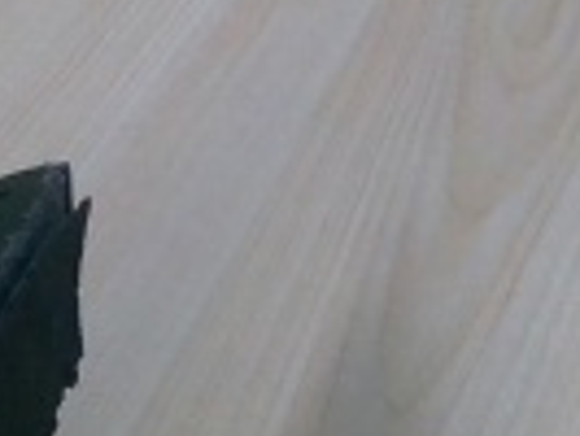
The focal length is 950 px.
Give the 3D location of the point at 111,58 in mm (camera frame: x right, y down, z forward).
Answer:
(-39, -35, 203)

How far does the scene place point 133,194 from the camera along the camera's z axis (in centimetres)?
18.5

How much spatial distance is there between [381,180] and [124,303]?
0.06 meters

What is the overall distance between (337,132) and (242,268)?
0.04 meters

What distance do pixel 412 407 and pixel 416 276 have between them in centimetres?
2.6

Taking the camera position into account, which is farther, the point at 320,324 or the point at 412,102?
the point at 412,102

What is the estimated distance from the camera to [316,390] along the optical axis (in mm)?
167

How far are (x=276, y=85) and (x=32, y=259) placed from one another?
0.411 ft

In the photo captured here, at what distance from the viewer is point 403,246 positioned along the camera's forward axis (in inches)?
7.24

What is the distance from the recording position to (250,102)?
7.86 inches

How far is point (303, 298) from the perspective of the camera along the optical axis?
0.18 meters

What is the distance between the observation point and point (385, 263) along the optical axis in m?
0.18

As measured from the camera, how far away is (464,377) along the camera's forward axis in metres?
0.17

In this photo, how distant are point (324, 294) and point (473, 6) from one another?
8.6cm

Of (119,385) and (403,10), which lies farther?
(403,10)

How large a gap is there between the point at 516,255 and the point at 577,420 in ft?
0.11

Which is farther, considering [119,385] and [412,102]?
[412,102]

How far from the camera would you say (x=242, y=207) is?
18.5 cm

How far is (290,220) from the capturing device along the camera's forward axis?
0.18 meters

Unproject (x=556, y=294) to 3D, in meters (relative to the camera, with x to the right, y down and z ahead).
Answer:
(0.050, 0.014, 0.182)

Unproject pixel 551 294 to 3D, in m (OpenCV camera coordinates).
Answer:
(0.049, 0.014, 0.182)
